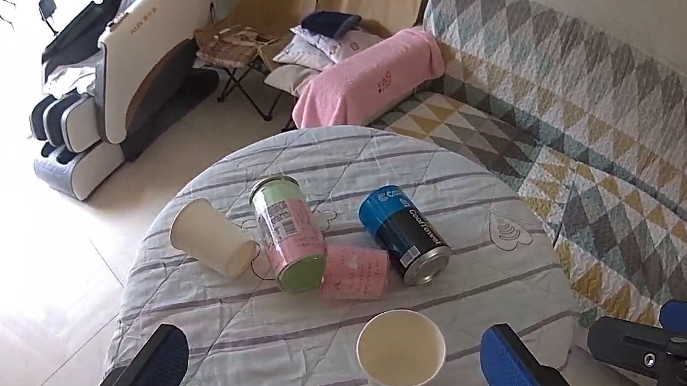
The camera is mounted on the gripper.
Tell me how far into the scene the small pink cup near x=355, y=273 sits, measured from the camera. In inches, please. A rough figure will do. 15 in
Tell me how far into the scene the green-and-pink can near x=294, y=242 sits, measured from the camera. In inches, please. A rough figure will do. 15 in
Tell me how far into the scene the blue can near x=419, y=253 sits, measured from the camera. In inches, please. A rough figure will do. 15 in
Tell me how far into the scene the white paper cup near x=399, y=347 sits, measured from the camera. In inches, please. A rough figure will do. 12 in
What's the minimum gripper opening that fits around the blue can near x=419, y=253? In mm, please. 57 mm
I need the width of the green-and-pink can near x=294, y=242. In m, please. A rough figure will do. 0.06 m
